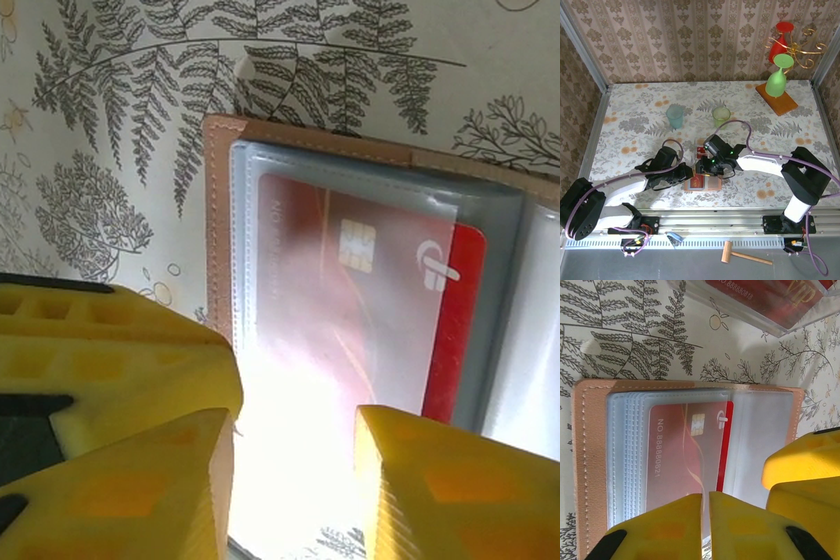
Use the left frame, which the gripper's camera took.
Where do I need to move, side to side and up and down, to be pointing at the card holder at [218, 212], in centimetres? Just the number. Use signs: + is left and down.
[+2.0, -1.1]

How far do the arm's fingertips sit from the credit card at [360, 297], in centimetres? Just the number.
3.7

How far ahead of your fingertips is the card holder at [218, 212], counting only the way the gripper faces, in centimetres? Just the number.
7.0

